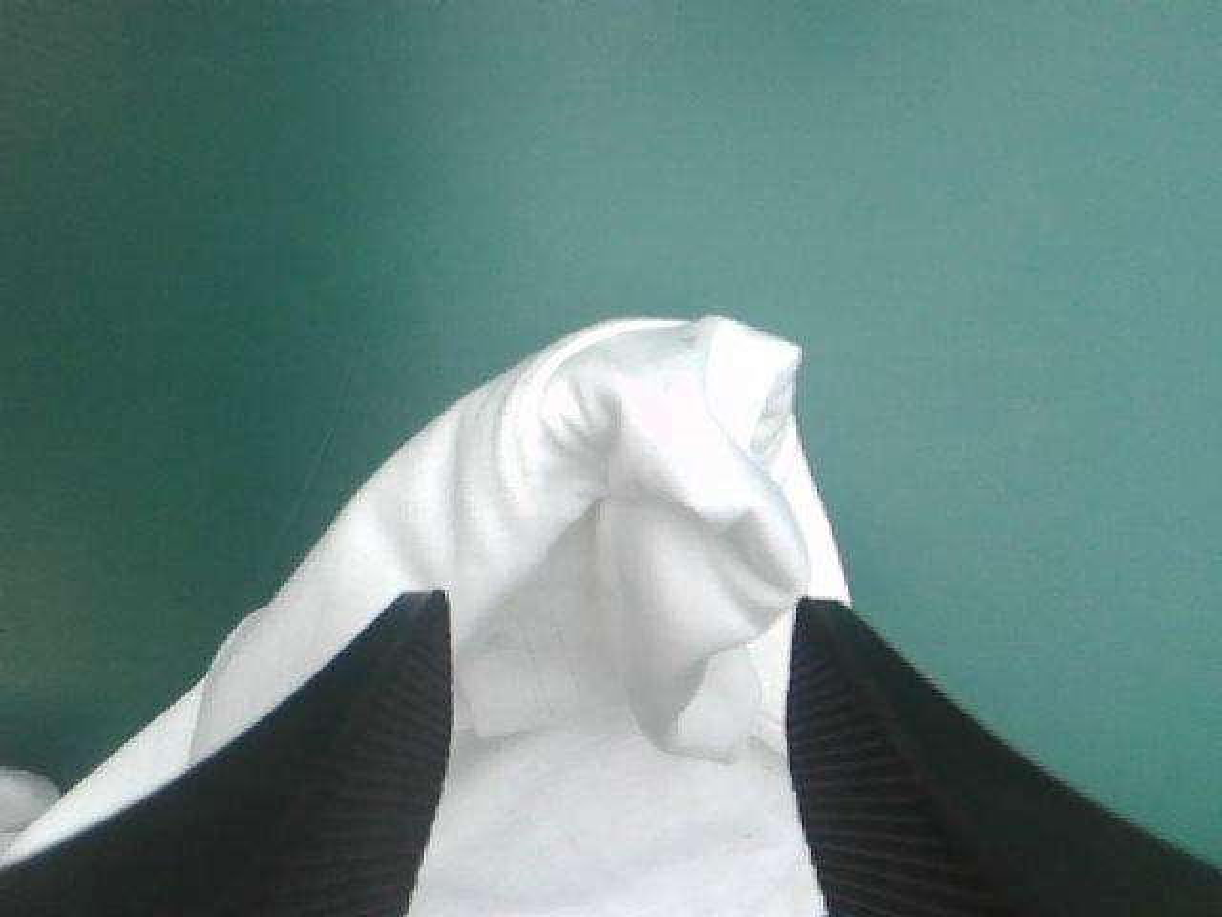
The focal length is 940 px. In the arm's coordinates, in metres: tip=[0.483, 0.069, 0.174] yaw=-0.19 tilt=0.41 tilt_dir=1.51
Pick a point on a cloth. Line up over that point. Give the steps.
Cloth: pixel (613, 511)
Where the gripper would land: (625, 630)
Offset right in the image ~ -0.002 m
Offset up in the image ~ 0.018 m
Image right, in the arm's axes = (cos(yaw), sin(yaw)) = (cos(-0.19), sin(-0.19)) = (0.982, -0.189)
Image up, in the arm's axes = (-sin(yaw), cos(yaw)) = (0.189, 0.982)
Move = offset right * image right + offset up * image up = -0.002 * (0.982, -0.189) + 0.018 * (0.189, 0.982) = (0.001, 0.018) m
Target = tip + move = (0.483, 0.069) + (0.001, 0.018) = (0.484, 0.087) m
Length of the move = sqrt(0.001**2 + 0.018**2) = 0.018 m
Lined up before moving (within 0.02 m)? 0.018 < 0.02, so yes
